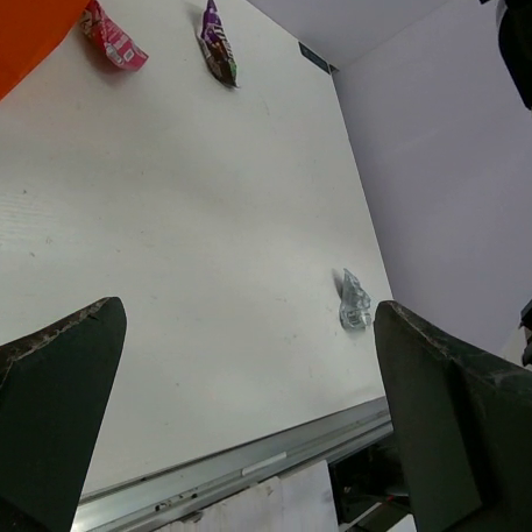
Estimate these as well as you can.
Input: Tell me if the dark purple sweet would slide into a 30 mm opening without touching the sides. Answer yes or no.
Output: no
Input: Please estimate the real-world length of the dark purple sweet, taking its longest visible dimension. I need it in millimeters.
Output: 108 mm
